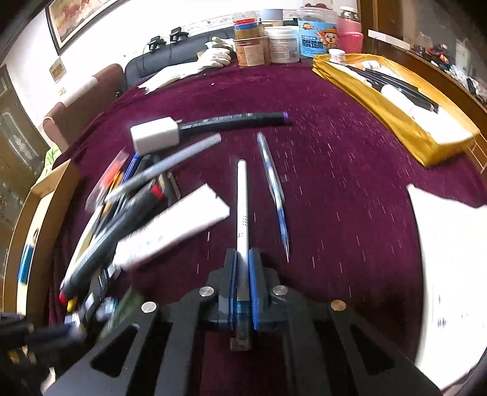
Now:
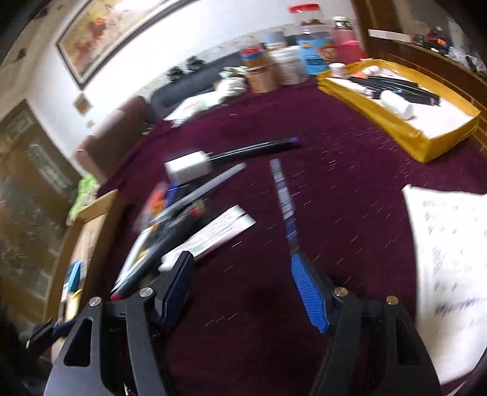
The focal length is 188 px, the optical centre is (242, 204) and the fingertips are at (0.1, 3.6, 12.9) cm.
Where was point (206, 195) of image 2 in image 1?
[172, 170]
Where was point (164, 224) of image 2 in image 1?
[118, 203]
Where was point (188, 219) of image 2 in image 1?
[147, 199]
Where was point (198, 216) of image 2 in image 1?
[160, 196]
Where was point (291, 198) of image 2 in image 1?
[277, 181]
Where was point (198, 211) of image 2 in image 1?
[160, 189]
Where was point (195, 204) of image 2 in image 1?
[157, 181]
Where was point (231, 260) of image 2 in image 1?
[201, 256]
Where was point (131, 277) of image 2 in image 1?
[79, 268]
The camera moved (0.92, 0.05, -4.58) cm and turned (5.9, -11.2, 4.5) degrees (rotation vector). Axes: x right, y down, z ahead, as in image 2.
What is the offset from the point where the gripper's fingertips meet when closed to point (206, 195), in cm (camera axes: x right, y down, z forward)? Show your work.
Same point in image 1: (172, 170)
Lens distortion: small
Corrected for the turn = (172, 170) rotated by (-5.9, 11.2, -4.5) degrees = (210, 195)
Shift in x = 210 − 206 = 4 px, too small to triangulate
Depth by eye ≈ 25.7 cm
Right of the camera ≈ -5.0 cm
Down from the camera ≈ -1.4 cm
Offset = (right, down, depth) − fingertips = (-5.0, -1.4, 25.7) − (0.1, 3.6, 12.9) = (-5.1, -5.0, 12.8) cm
Is that point where the fingertips would close? no
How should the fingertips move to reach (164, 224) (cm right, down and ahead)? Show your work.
Same point in image 1: (118, 203)
Lens distortion: too large to triangulate
Depth by eye ≈ 22.6 cm
Right of the camera ≈ -10.0 cm
Down from the camera ≈ 2.5 cm
Offset = (right, down, depth) − fingertips = (-10.0, 2.5, 22.6) − (0.1, 3.6, 12.9) = (-10.1, -1.1, 9.7) cm
Is that point where the fingertips would close? no
